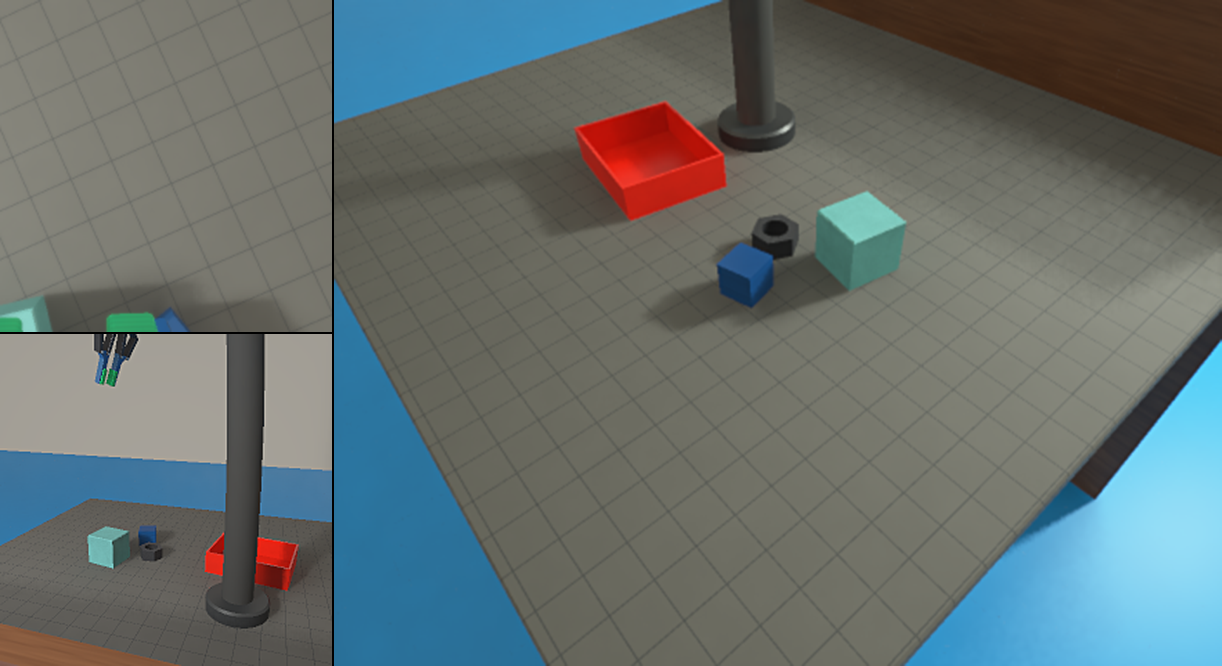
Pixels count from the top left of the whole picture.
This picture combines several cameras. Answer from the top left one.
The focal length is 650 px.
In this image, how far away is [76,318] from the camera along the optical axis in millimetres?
430

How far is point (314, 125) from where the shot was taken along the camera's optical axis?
447 millimetres

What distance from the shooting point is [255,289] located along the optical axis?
439mm

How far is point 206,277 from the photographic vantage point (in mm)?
437

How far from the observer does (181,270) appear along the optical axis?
0.436 m

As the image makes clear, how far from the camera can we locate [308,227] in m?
0.444

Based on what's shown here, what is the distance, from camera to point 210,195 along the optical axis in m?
0.440

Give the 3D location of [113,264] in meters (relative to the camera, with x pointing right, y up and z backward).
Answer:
(-0.035, -0.066, -0.433)

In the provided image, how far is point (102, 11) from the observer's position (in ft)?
1.446

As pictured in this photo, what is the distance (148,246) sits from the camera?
0.436m
